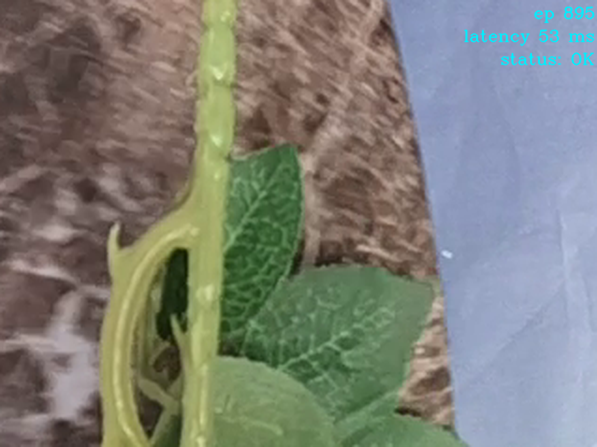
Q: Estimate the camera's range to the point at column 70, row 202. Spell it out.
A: Twelve centimetres
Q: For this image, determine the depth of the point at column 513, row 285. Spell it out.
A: Twelve centimetres
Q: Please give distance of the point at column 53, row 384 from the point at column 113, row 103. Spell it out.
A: Six centimetres
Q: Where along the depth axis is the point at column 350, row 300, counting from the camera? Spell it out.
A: Eleven centimetres
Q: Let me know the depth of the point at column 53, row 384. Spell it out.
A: Twelve centimetres
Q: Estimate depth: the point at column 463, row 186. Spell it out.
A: Twelve centimetres
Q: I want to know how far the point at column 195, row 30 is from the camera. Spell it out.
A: Twelve centimetres
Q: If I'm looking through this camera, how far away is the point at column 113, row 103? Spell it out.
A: Twelve centimetres
